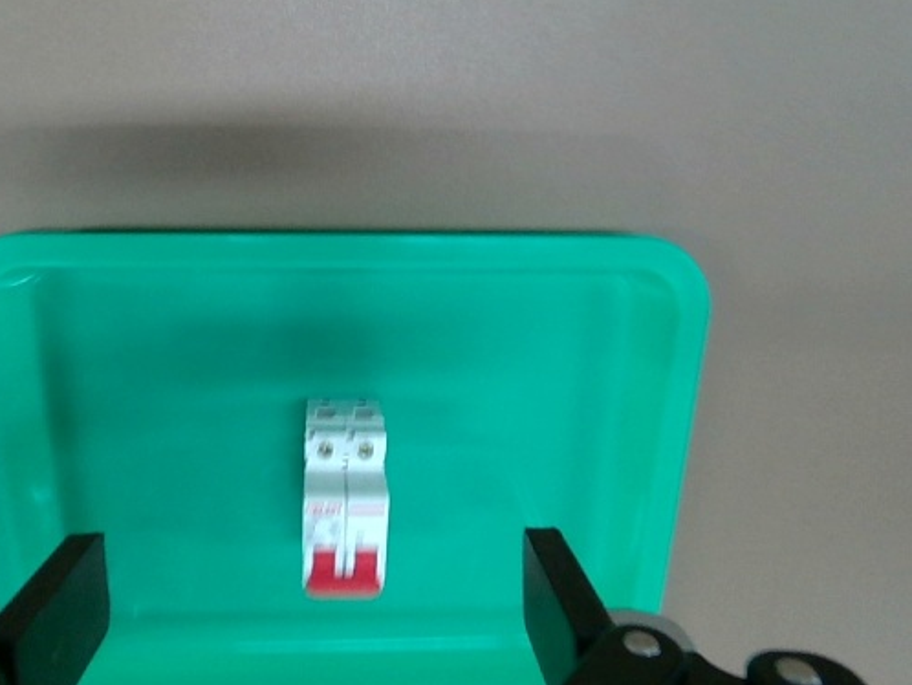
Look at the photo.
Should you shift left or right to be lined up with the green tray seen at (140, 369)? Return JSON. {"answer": "left"}
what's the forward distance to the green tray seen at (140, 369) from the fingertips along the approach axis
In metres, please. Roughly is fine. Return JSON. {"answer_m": 0.18}
